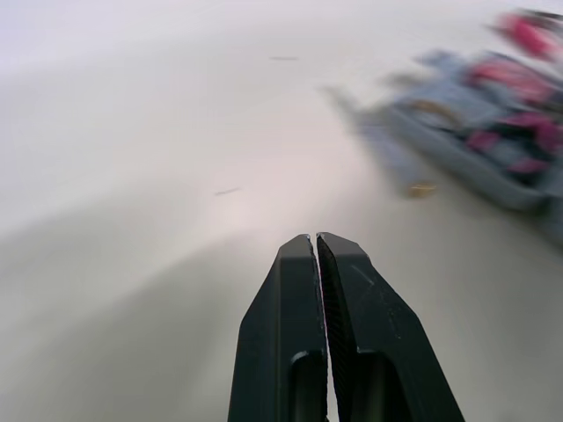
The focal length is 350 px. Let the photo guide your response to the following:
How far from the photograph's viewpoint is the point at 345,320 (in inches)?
2.56

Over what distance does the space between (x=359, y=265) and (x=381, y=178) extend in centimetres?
14.9

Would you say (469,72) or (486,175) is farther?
(469,72)

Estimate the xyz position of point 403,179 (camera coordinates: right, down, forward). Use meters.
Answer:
(0.075, -0.021, 0.217)

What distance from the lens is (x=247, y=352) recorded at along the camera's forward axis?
0.061m

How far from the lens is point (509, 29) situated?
1.450 ft

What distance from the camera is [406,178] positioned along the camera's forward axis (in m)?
0.218

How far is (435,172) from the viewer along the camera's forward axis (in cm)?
22.8

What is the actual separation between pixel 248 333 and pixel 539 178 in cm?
23.4

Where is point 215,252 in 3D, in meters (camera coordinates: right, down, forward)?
(-0.030, 0.018, 0.155)

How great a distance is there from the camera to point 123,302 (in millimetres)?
138

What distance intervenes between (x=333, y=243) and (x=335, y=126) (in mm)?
170

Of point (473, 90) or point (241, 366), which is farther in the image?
point (473, 90)

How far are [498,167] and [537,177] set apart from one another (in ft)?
0.079

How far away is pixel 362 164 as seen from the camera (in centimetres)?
21.9

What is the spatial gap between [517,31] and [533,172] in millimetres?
323

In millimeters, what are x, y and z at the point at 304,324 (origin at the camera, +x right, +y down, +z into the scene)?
(4, 20, 62)

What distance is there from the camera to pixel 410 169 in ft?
0.735

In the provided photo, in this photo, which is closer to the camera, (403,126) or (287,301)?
(287,301)

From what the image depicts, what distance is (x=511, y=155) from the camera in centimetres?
23.8

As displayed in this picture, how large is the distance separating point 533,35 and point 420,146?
1.067 feet

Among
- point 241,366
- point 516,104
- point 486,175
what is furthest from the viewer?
point 516,104

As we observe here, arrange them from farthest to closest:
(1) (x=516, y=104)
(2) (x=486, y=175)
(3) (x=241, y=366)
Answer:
1. (1) (x=516, y=104)
2. (2) (x=486, y=175)
3. (3) (x=241, y=366)
